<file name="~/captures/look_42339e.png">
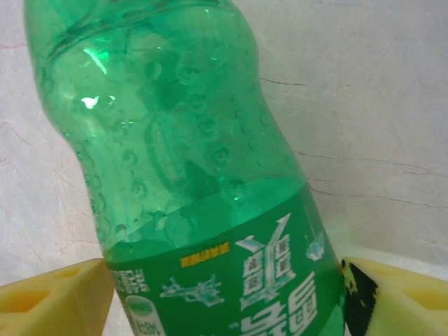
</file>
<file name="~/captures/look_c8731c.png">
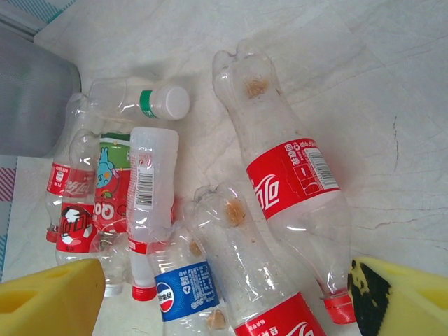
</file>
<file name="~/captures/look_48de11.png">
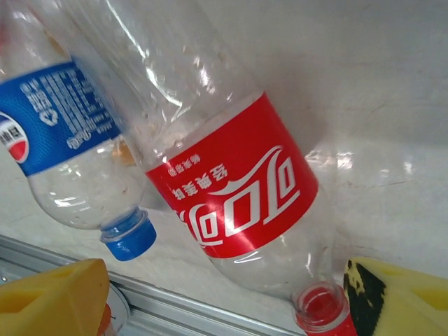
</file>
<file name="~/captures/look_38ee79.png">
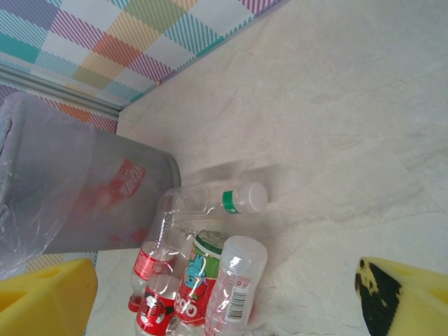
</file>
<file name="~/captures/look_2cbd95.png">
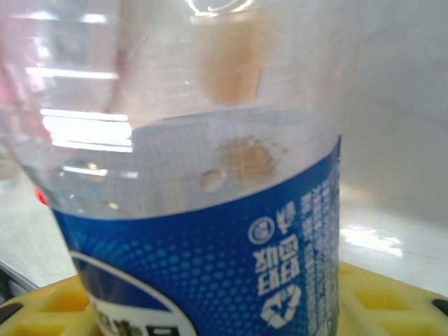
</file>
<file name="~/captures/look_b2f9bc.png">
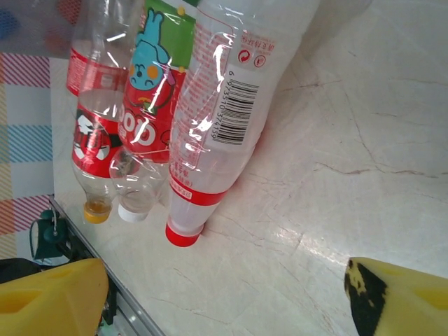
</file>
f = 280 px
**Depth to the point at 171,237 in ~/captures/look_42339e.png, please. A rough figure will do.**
~6 cm

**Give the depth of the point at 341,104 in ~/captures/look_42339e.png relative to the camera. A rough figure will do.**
~10 cm

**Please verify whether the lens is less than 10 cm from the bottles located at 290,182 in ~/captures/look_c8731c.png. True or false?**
False

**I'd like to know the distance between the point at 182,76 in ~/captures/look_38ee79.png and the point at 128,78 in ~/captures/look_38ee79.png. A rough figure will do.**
~20 cm

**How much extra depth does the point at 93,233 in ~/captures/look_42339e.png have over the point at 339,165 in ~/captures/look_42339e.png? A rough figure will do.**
~3 cm

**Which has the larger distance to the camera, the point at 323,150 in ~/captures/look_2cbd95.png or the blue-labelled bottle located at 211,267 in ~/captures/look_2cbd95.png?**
The point at 323,150 in ~/captures/look_2cbd95.png

